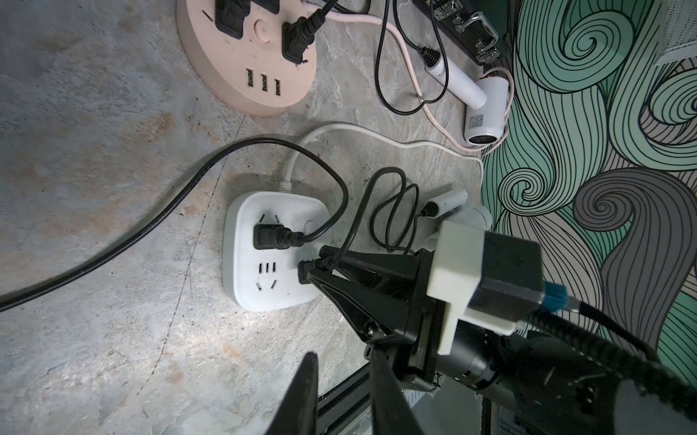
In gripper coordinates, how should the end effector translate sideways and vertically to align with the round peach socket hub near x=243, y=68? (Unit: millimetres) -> The in-plane displacement from the gripper axis to the round peach socket hub near x=243, y=68 amounts to 78 mm to the left and 102 mm up.
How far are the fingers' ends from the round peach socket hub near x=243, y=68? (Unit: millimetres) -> Around 202 mm, I'd say.
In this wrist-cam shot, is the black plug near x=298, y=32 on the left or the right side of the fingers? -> It's left for the black plug near x=298, y=32.
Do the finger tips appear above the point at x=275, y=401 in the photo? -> Yes.
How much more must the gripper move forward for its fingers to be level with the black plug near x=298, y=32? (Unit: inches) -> About 6.8 in, forward only.
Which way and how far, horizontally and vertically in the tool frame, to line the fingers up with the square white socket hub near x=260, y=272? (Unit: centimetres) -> Shift 7.0 cm to the left and 4.0 cm down.
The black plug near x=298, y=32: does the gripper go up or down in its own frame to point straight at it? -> In the gripper's own frame, pointing straight at the black plug near x=298, y=32 requires the gripper to move up.
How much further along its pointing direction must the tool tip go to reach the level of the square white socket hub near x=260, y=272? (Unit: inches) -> Around 4.0 in forward.
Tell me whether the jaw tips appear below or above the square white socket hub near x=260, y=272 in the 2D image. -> The jaw tips appear below the square white socket hub near x=260, y=272 in the 2D image.
